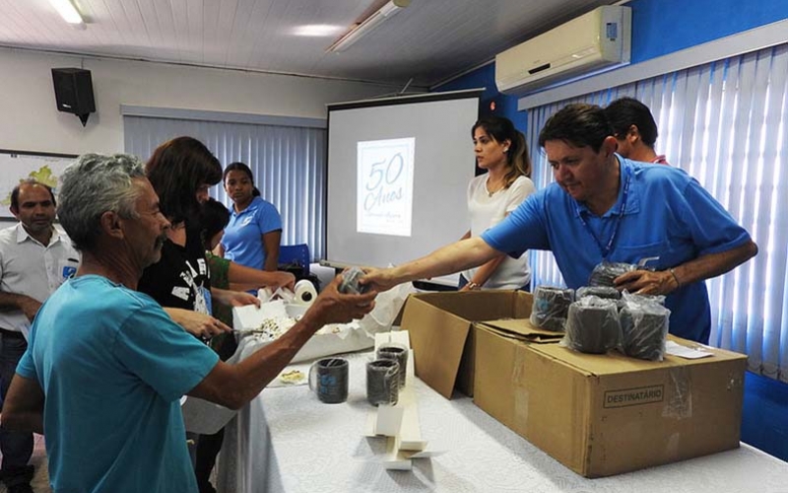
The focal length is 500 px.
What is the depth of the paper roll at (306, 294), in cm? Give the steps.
Opposite edges: (305, 279), (306, 305)
Physical size ≈ 10.5 cm
Size in pixels = √((306 − 305)² + (305 − 279)²) = 26 px
Depth = focal length × physical size ÷ size in pixels = 500 × 10.5 ÷ 26 = 201.9 cm
